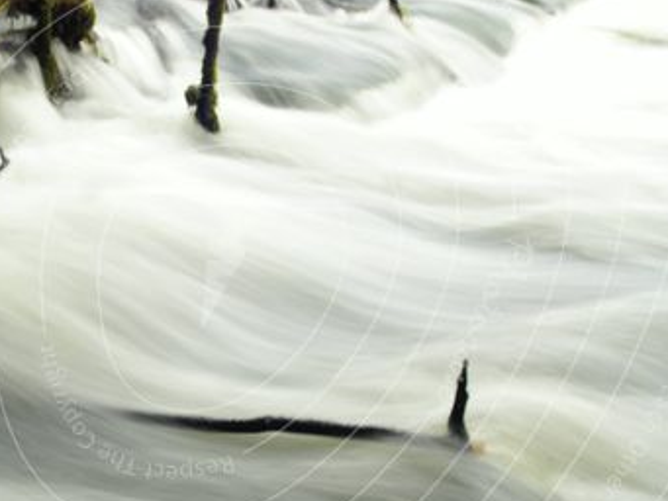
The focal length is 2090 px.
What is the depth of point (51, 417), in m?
4.700
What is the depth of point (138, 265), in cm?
464.7
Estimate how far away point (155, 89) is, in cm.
465.7
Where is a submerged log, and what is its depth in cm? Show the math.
Pixel: (314, 421)
Opposite edges: (126, 413), (463, 417)
Apparent size = sqrt((463 - 126)^2 + (417 - 413)^2) = 337 px
Actual size ≈ 74.3 cm
Distance = focal length * actual size / apparent size = 2090 * 74.3 / 337 = 460.8 cm
